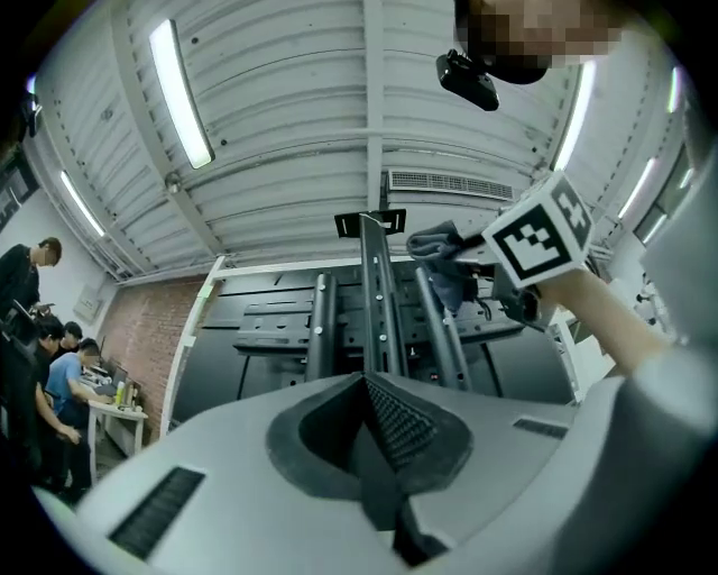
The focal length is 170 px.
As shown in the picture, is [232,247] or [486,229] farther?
[232,247]

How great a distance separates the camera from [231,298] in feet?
1.733

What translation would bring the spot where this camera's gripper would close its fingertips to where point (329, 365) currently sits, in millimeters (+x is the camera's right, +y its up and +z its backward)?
(-53, -65, -138)

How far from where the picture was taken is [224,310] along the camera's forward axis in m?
0.493

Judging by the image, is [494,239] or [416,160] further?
[416,160]

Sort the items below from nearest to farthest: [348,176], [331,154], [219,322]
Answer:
1. [219,322]
2. [331,154]
3. [348,176]

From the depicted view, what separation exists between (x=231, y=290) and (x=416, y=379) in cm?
67.3

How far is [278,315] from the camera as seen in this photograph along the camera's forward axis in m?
0.359

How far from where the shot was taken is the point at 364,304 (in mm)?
351

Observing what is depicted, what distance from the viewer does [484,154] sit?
1.083m

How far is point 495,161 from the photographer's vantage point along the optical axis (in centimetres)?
110.6

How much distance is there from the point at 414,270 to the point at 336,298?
323 millimetres

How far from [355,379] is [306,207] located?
5.969 feet

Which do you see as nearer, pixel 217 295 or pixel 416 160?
pixel 217 295

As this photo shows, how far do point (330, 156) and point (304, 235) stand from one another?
3.005 ft

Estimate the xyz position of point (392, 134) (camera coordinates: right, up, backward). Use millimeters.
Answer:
(230, 1071, -919)

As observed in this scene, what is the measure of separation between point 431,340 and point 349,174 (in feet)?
5.125

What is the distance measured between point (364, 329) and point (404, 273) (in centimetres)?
28.6

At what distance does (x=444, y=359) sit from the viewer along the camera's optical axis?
235mm

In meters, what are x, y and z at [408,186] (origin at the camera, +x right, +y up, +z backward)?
(0.394, 0.803, -1.186)

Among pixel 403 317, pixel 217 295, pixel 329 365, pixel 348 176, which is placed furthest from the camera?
pixel 348 176

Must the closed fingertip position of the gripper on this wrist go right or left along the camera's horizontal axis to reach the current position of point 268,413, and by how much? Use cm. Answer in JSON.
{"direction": "left", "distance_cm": 4.6}

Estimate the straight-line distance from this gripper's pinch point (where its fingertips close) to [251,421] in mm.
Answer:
78

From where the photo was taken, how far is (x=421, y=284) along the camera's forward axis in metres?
0.323

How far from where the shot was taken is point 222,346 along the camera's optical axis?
1.329 feet

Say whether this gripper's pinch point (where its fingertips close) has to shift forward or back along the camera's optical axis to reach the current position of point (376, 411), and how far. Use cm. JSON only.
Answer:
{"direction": "back", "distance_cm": 1.9}

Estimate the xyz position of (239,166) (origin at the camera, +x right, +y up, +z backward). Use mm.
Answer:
(-1093, 1127, -1166)
